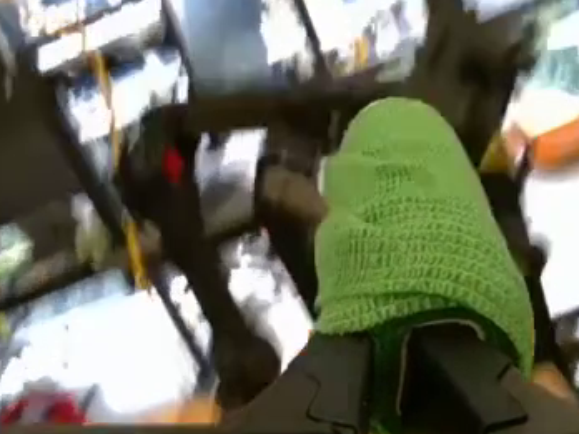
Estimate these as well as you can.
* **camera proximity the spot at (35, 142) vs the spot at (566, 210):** The spot at (566, 210).
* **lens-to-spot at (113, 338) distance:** 352 cm.
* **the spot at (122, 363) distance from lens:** 316 cm.
